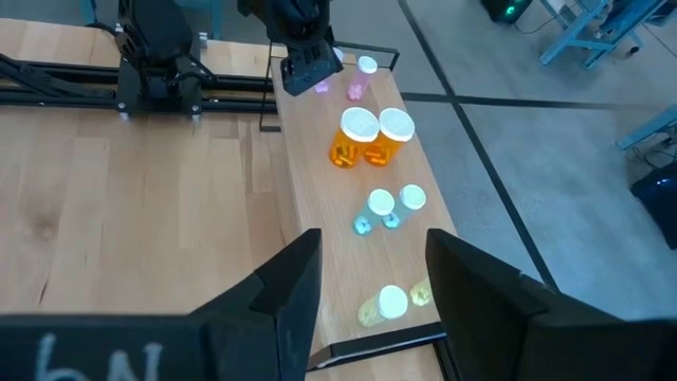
From the hand's current position, the yellowish bottle seen at (386, 306) is to the right.
In the tool frame, the pink bottle seen at (367, 67)'s up/down displacement from the approach line is 4.6 centimeters up.
From the fingertips, the distance to the white cap seen at (361, 127) comes to 29.4 centimeters.
The camera sees the pink bottle seen at (367, 67) at a depth of 46.0 centimeters.
